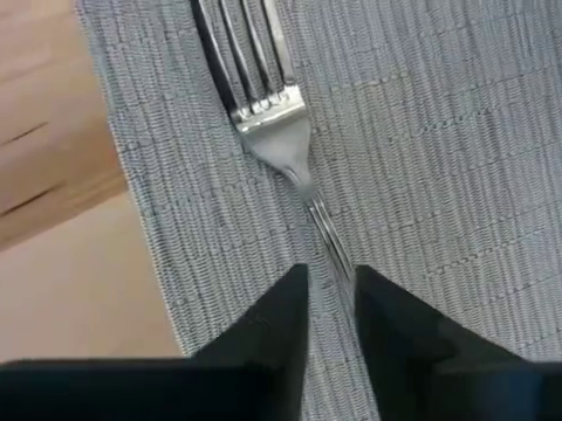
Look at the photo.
The camera sees pixel (21, 195) at a depth of 12.3 centimeters.
The camera sees the silver fork seen at (272, 117) at a depth of 13.2 centimeters.
The camera sees pixel (261, 50) at a depth of 13.1 centimeters.
The camera sees pixel (509, 337) at a depth of 15.4 centimeters.
The camera sees pixel (413, 321) at a depth of 7.0 centimeters.
The camera sees pixel (267, 103) at a depth of 13.2 centimeters.
Pixel (487, 110) sits 15.1 centimeters from the camera.
In camera coordinates, pixel (450, 45) has a depth of 14.8 centimeters.
